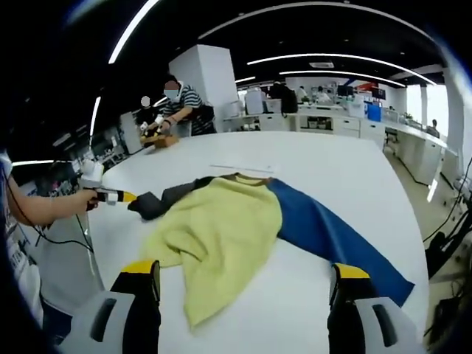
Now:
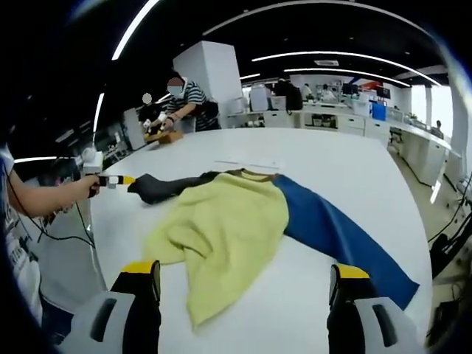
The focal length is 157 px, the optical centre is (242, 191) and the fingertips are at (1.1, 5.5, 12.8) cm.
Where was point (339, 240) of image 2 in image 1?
[332, 243]
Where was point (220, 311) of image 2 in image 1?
[215, 312]
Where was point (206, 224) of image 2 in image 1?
[201, 228]
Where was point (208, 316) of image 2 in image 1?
[204, 317]
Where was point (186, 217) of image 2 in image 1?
[182, 222]
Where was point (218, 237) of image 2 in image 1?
[213, 241]
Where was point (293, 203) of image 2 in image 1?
[286, 207]
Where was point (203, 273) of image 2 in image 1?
[199, 276]
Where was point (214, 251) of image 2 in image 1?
[209, 255]
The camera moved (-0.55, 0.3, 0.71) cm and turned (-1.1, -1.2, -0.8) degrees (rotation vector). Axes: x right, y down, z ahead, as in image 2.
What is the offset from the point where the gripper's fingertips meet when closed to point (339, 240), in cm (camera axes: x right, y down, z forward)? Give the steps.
In image 1: (332, 243)
Lens distortion: too large to triangulate
Estimated depth ≈ 20.9 cm
Right of the camera ≈ 15.8 cm
Down from the camera ≈ 8.0 cm
From the fingertips = (right, down, depth) - fingertips = (15.8, 8.0, 20.9) - (1.1, 5.5, 12.8) = (14.7, 2.5, 8.1) cm
Would the fingertips close on that exact spot? no
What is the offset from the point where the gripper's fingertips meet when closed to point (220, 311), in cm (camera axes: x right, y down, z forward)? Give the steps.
In image 1: (215, 312)
Lens distortion: too large to triangulate
Estimated depth ≈ 16.7 cm
Right of the camera ≈ -3.0 cm
Down from the camera ≈ 16.6 cm
From the fingertips = (right, down, depth) - fingertips = (-3.0, 16.6, 16.7) - (1.1, 5.5, 12.8) = (-4.1, 11.1, 3.9) cm
Would the fingertips close on that exact spot? no
